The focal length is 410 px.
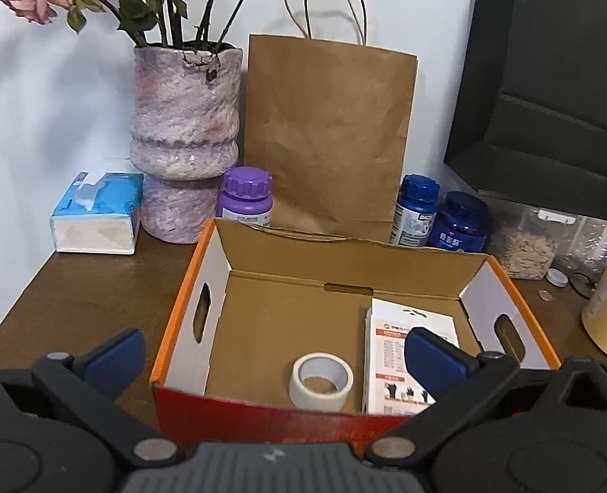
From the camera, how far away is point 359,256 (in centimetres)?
44.4

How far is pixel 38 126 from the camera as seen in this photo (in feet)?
1.67

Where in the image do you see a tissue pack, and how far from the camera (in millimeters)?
(97, 217), 418 millimeters

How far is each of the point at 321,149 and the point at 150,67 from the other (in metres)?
0.22

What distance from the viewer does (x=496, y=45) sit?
0.40 meters

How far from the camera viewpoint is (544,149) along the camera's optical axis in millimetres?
436

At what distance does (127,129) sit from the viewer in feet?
1.72

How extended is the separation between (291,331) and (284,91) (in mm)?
271

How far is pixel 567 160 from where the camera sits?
1.450 feet

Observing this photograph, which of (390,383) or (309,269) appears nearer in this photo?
(390,383)

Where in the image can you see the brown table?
(88,293)

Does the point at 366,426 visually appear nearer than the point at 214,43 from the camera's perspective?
Yes

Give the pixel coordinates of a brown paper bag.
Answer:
(328,141)

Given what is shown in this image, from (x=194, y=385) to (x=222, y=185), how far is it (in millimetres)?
257

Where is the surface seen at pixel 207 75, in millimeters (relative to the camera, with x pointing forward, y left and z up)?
(379, 96, 173)

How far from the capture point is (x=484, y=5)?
41.3 cm

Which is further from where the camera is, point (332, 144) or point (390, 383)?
point (332, 144)

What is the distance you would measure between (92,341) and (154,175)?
0.646ft

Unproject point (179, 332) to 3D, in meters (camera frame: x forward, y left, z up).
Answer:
(0.280, 0.089, -0.063)

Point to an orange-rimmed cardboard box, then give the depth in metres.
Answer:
(192, 293), 0.323 metres

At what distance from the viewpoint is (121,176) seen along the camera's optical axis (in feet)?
1.63
